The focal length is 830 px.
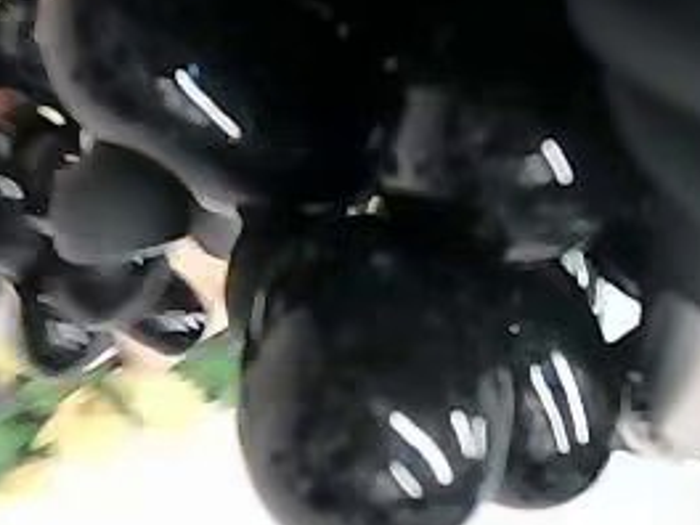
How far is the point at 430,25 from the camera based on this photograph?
0.285 feet

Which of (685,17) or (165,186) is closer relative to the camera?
(685,17)

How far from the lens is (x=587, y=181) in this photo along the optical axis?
0.257ft

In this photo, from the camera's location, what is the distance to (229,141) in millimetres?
85

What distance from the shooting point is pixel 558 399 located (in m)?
0.087

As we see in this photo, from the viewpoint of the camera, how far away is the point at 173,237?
115mm

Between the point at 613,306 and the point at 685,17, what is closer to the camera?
the point at 685,17

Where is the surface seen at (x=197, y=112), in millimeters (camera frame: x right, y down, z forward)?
(-15, -14, 85)

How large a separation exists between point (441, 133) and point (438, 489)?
0.034 meters

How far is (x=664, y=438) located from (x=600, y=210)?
1.16 inches

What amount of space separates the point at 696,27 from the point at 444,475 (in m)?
0.040

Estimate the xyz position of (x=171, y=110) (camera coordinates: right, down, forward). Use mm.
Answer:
(-17, -14, 85)

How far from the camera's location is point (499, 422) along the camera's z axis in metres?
0.077

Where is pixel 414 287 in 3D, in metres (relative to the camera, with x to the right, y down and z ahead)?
(0.006, 0.002, 0.079)

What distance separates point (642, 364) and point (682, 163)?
0.096 feet

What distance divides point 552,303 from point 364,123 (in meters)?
0.027

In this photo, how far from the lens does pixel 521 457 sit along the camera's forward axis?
88mm

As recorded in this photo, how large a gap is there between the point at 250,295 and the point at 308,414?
2.0 centimetres

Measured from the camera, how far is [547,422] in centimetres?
8.7

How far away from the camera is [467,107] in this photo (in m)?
0.080
